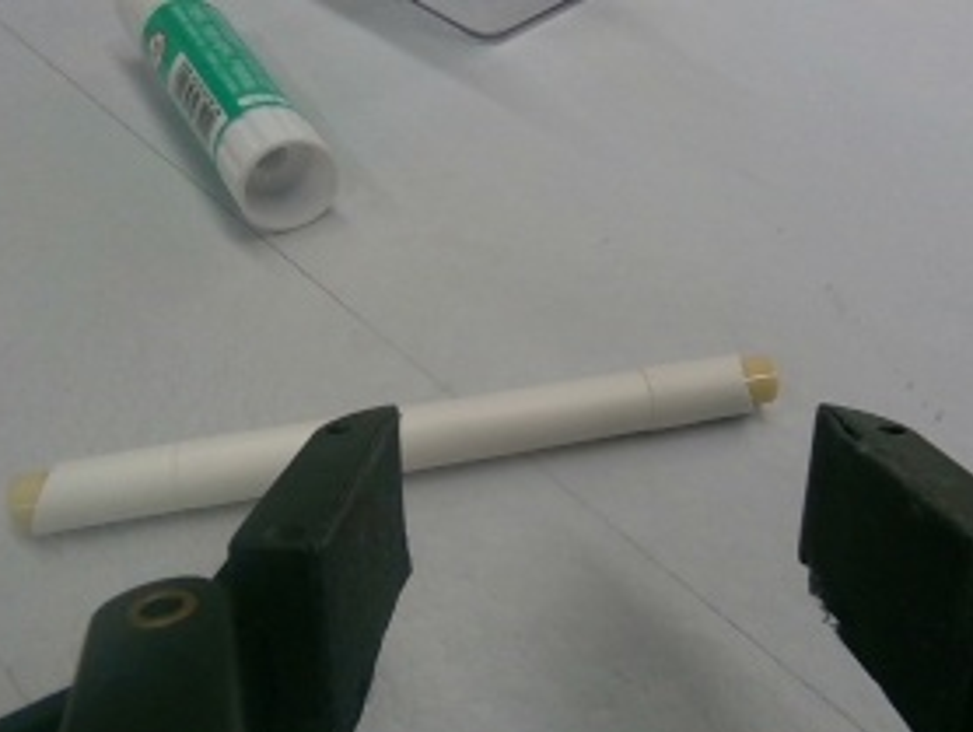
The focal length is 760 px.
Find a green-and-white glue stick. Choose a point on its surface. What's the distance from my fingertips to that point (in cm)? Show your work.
Where the fingertips would meet: at (597, 463), depth ≈ 11.2 cm
Green-and-white glue stick: at (225, 106), depth ≈ 17.8 cm
Ahead = object depth - fingertip depth = 17.8 - 11.2 = 6.6 cm
Right of the fingertips ≈ -8.2 cm
Down from the fingertips ≈ -8.0 cm
Total distance = √(ahead² + right² + down²) = √(6.6² + (-8.2)² + (-8.0)²) = 13.2 cm
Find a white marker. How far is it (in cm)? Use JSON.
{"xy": [537, 415], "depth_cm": 14.9}
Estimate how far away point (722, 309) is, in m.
0.18
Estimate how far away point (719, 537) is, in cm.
14.7
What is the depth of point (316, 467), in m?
0.08
